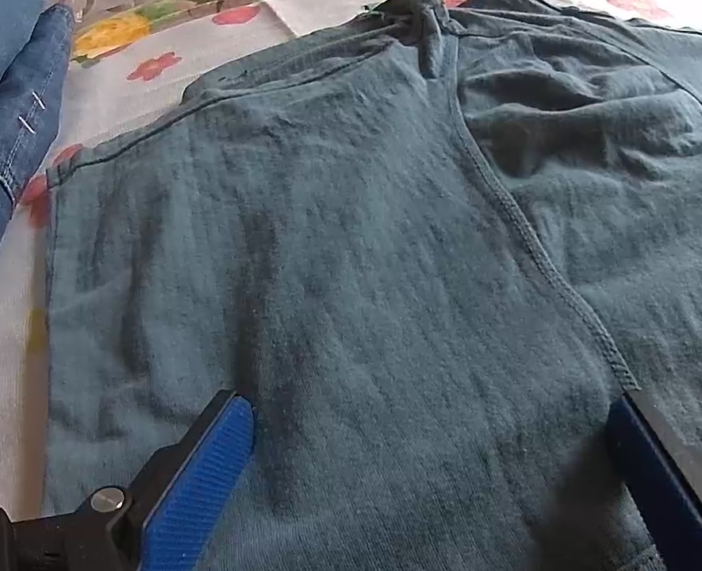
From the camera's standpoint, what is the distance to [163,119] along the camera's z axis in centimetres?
22.1

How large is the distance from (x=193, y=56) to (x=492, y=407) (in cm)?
26.8

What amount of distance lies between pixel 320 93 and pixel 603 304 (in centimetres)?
15.4

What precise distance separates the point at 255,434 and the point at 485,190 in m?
0.110

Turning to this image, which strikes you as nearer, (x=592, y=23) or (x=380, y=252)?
(x=380, y=252)

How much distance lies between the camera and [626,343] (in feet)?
0.406

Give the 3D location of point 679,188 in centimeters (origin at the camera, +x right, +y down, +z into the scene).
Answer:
(12.4, -3.7, 15.6)

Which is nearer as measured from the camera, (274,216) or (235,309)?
(235,309)

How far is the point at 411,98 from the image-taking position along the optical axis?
20.5cm

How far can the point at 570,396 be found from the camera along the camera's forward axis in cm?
11.7

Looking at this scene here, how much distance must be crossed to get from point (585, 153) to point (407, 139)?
71mm

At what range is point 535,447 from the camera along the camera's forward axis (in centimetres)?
11.0

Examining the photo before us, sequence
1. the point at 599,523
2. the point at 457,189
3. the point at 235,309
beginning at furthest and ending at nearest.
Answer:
the point at 457,189 > the point at 235,309 > the point at 599,523

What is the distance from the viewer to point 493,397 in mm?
120

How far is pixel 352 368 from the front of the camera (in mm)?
132

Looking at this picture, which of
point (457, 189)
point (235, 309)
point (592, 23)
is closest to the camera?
point (235, 309)

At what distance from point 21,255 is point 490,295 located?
198 millimetres

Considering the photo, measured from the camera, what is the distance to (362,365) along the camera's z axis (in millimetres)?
132

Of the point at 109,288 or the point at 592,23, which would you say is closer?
the point at 109,288

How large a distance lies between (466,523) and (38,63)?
0.302 meters

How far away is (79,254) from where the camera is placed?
174 mm

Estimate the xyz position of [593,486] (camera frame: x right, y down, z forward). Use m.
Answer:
(0.057, 0.049, 0.102)

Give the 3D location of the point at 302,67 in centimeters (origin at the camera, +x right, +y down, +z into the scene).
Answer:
(-2.8, -11.2, 23.8)
